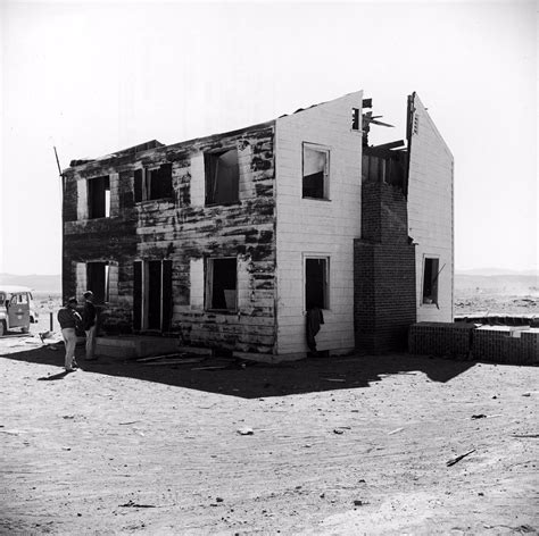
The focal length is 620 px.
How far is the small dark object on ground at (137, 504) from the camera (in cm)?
582.4
